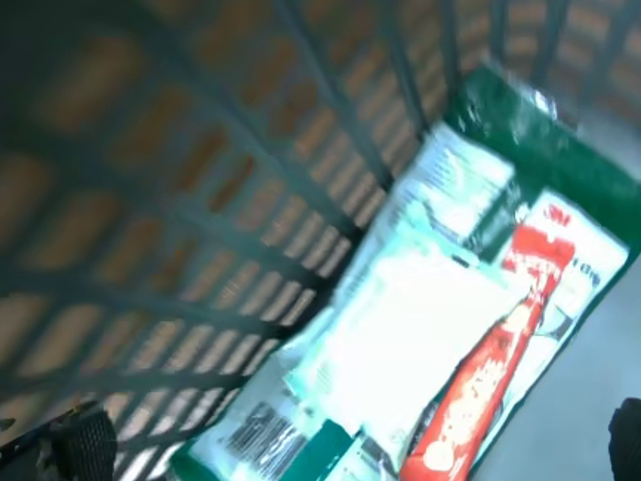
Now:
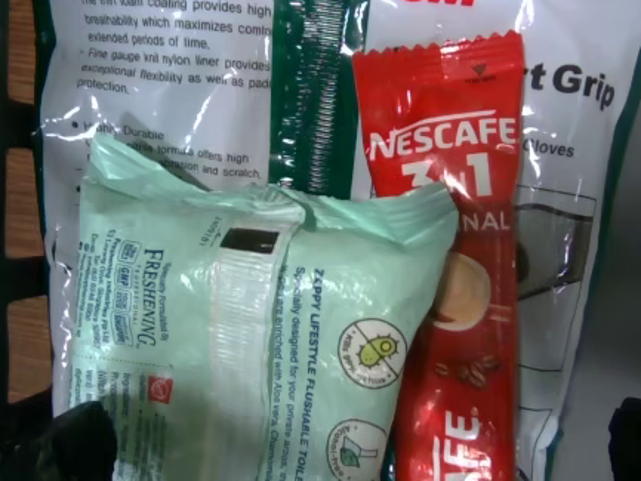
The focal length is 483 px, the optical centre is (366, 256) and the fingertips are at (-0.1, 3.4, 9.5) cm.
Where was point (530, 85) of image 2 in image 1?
[572, 263]
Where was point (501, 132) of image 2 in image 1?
[555, 272]
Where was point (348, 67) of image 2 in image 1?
[515, 227]
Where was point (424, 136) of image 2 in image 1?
[529, 261]
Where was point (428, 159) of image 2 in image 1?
[527, 268]
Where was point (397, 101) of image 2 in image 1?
[525, 245]
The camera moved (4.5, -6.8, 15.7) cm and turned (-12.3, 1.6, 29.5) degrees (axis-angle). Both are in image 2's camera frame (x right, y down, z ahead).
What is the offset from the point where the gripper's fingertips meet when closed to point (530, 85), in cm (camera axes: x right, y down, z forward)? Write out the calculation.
Same point in image 1: (572, 263)
Lens distortion: small, but the shift is too small to rely on once the turn is undone
Depth by eye ≈ 9.4 cm
Right of the camera = (x - centre x) * depth / focal length = (530 - 366) * 9.4 / 483 = 3.2 cm
Down from the camera = (y - centre y) * depth / focal length = (85 - 256) * 9.4 / 483 = -3.3 cm
From the fingertips = (right, down, depth) - fingertips = (3.2, -3.3, 9.4) - (-0.1, 3.4, 9.5) = (3.3, -6.7, -0.1) cm
Would closing now pinch that exact spot? no
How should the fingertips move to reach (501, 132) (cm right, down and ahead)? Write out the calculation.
Same point in image 1: (555, 272)
Lens distortion: small
Without the rotation = (555, 272) rotated by (12.3, -1.6, -29.5) degrees = (503, 77)
Parallax in y = 77 - 132 = -55 px
Pixels from centre = 77 - 256 = -179 px
Depth = (focal length * move down - pixels from centre * move ahead) / parallax = (483 * (-6.8) - (-179) * 15.7) / (-55) = (-3284.4 - (-2810.3)) / (-55) = -474.1 / (-55) = 8.6 cm
Right of the camera = (x - centre x) * depth / focal length = (501 - 366) * 8.6 / 483 = 2.4 cm
Down from the camera = (y - centre y) * depth / focal length = (132 - 256) * 8.6 / 483 = -2.2 cm
From the fingertips = (right, down, depth) - fingertips = (2.4, -2.2, 8.6) - (-0.1, 3.4, 9.5) = (2.5, -5.6, -0.9) cm
Would closing now pinch that exact spot? no
